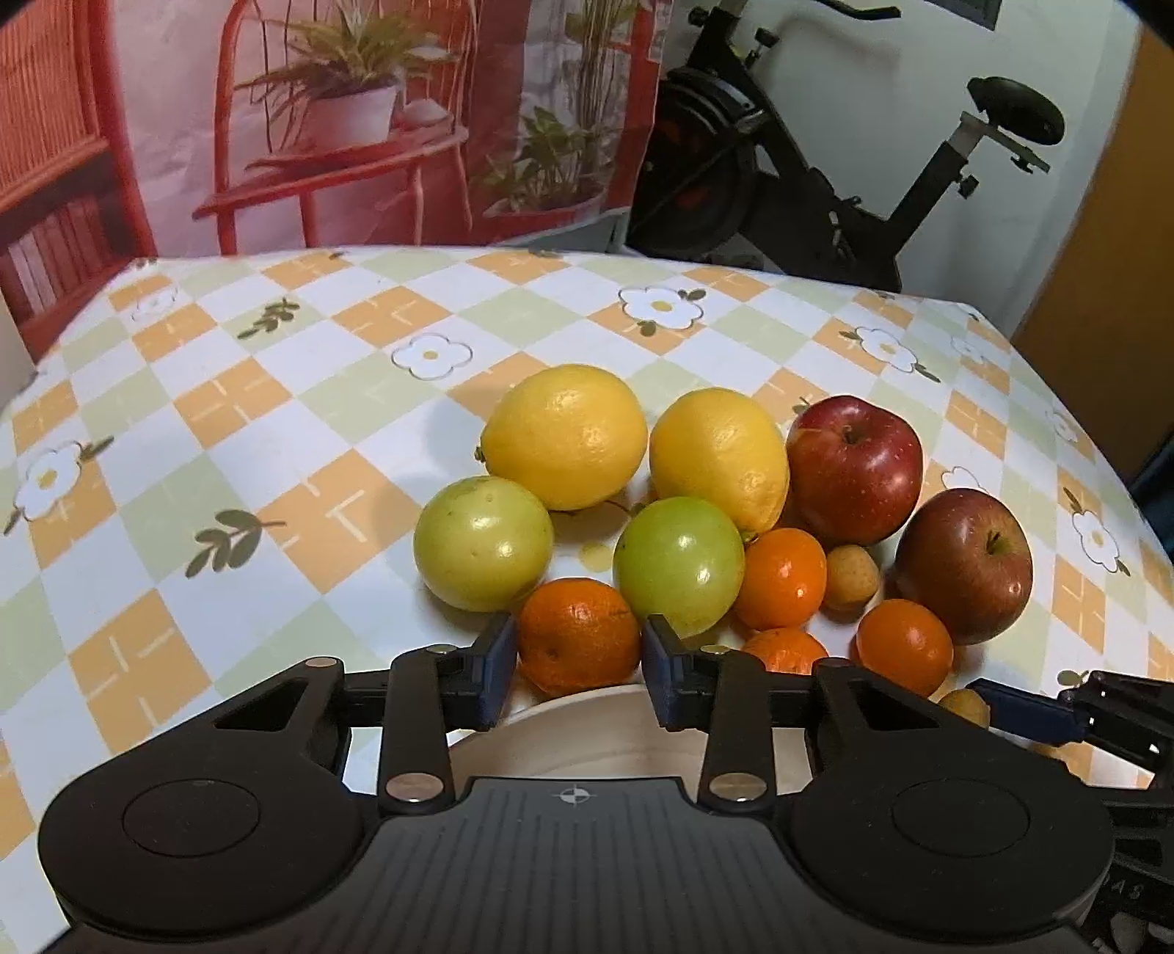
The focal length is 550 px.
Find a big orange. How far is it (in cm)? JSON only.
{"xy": [577, 627], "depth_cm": 14.9}
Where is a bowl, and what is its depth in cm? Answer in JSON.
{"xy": [601, 733], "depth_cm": 15.1}
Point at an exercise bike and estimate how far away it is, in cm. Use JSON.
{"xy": [703, 187], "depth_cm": 112.4}
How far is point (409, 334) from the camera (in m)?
0.295
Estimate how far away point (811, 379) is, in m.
0.314
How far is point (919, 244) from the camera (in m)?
1.070
